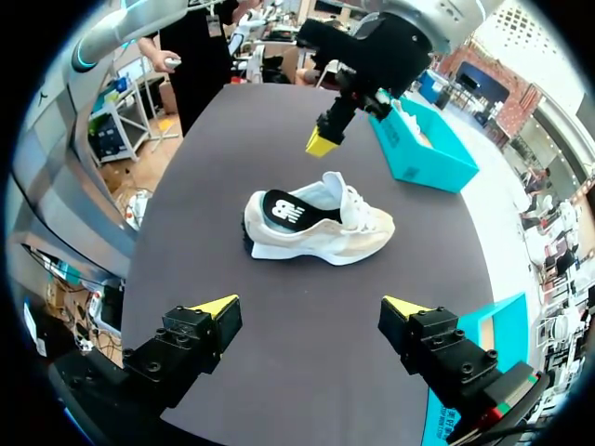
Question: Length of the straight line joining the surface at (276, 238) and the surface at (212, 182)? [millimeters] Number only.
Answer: 251

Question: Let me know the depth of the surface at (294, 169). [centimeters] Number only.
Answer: 46.7

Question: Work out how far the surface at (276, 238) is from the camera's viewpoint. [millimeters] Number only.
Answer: 288

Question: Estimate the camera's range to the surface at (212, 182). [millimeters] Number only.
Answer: 411

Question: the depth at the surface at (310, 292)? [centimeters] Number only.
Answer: 33.5

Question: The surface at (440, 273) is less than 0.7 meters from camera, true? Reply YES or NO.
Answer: YES

